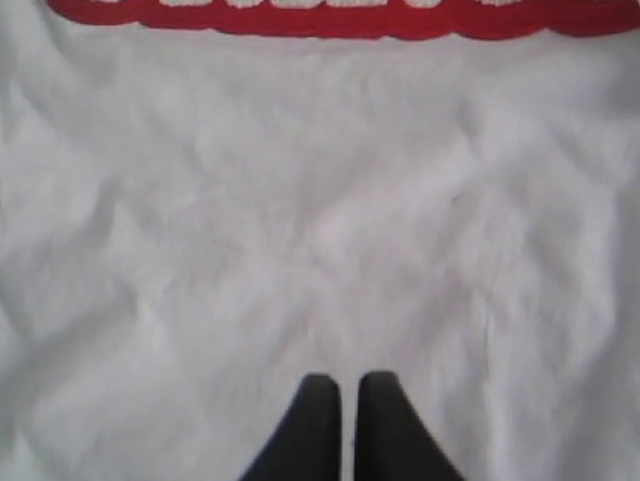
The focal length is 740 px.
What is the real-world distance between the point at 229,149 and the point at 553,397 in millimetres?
148

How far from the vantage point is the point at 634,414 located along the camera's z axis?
208 millimetres

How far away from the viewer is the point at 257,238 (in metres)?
0.272

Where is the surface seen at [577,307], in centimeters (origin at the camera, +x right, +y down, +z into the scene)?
(7.8, 2.0, 22.2)

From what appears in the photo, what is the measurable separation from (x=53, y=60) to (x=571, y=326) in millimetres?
245

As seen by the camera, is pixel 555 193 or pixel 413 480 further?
pixel 555 193

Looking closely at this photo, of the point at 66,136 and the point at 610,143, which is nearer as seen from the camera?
the point at 610,143

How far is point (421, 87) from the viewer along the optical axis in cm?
26.1

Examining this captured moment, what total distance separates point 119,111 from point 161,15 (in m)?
0.045

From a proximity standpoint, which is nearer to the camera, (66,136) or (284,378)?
(284,378)

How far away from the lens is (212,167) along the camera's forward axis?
0.941 feet

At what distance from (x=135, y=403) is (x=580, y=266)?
16.2 cm

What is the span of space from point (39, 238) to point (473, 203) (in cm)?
17.8

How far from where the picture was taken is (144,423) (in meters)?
0.270

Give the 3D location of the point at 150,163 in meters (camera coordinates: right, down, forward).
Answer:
(-0.067, -0.031, 0.298)

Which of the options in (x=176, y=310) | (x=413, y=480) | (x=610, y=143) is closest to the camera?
(x=413, y=480)

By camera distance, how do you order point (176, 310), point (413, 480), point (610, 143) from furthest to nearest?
point (176, 310) → point (610, 143) → point (413, 480)

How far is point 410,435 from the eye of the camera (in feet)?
0.312

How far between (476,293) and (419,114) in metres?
0.067

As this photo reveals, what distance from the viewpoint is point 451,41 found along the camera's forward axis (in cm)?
26.1

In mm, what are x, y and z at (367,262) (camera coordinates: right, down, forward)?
(16, 7, 253)

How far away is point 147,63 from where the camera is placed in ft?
1.021

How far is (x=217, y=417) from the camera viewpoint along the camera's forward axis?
0.260 metres
